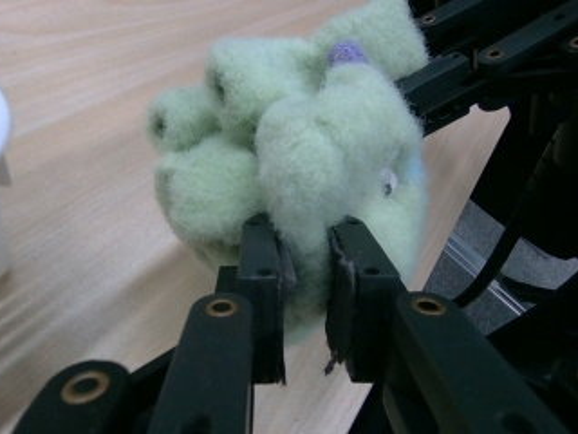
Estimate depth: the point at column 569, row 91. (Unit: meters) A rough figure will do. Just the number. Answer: 0.13
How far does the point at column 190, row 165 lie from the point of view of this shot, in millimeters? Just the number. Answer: 92
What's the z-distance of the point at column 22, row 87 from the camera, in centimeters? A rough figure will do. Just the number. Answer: 18
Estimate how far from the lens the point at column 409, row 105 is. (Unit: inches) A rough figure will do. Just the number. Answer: 5
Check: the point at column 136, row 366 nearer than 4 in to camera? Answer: No.
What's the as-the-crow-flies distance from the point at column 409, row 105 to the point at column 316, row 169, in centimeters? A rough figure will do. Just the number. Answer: 7
